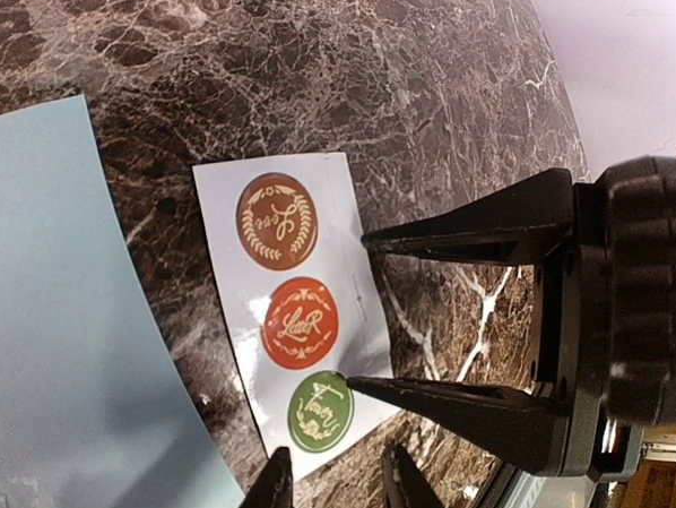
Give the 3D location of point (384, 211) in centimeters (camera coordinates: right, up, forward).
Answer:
(2.0, 1.9, 16.7)

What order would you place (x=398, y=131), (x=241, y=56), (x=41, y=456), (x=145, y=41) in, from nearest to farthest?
(x=41, y=456)
(x=145, y=41)
(x=241, y=56)
(x=398, y=131)

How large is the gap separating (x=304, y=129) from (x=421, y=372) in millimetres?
121

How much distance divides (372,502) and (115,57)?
0.655 ft

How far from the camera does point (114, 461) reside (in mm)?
84

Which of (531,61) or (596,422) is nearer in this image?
(596,422)

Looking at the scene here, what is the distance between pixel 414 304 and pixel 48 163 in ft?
0.505

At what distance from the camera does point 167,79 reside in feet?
0.344

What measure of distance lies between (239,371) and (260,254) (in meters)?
0.039

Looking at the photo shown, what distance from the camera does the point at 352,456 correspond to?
0.475 feet

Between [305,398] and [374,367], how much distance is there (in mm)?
36

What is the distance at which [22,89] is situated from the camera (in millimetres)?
75

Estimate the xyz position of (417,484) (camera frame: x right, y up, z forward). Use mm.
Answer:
(17, -48, 70)

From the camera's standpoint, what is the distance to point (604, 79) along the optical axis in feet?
1.429

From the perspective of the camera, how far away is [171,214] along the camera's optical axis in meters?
0.105

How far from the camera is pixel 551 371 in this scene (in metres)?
0.135

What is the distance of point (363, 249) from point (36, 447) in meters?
0.133

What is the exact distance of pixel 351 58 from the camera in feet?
0.526

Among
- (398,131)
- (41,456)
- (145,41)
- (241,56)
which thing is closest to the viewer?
(41,456)

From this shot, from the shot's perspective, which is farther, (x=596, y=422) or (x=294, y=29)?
(x=294, y=29)

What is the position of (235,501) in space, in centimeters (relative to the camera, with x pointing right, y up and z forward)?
(-3.3, -8.2, 10.7)

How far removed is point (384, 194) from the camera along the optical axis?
0.549ft

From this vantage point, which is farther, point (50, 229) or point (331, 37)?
point (331, 37)
